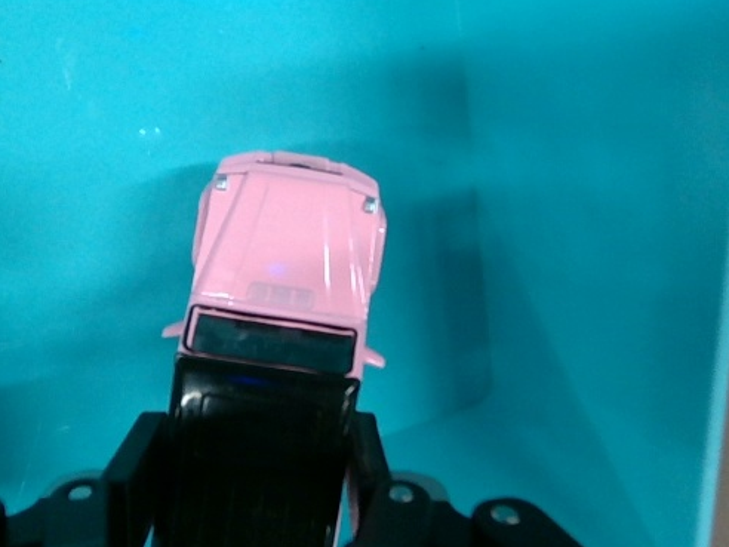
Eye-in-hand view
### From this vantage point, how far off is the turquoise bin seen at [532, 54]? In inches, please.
6.7 in

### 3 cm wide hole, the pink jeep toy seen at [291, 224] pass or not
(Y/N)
N

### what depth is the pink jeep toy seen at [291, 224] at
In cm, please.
14.3 cm

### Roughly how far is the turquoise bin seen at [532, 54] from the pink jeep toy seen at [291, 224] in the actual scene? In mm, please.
92 mm

